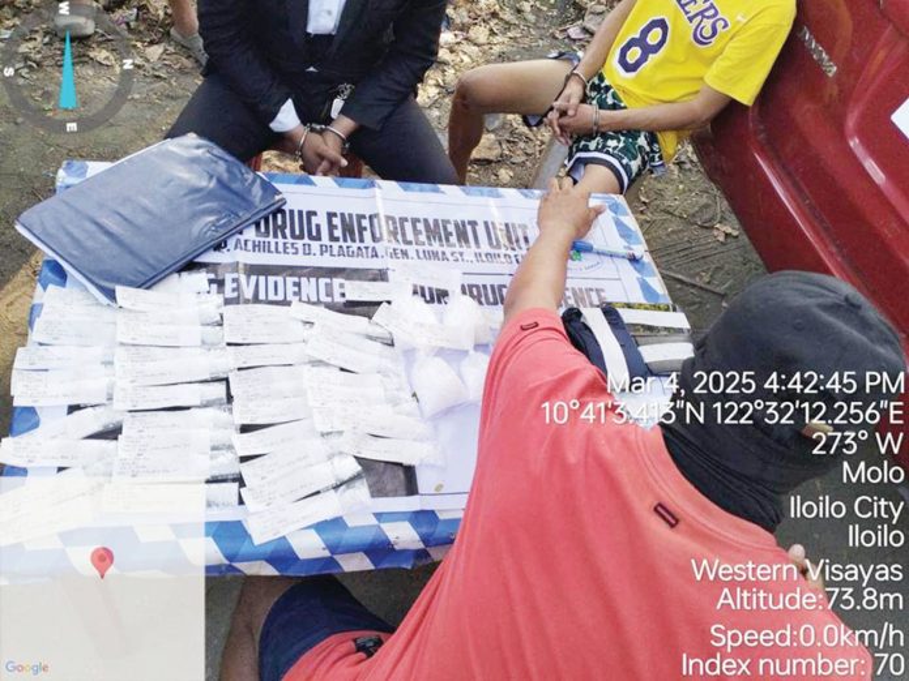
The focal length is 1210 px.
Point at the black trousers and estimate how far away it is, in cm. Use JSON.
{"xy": [371, 146], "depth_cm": 259.4}
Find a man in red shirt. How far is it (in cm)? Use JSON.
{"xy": [609, 514], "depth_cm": 155.2}
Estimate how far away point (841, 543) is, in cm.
254.5
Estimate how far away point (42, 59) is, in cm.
319.4
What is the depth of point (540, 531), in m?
1.58
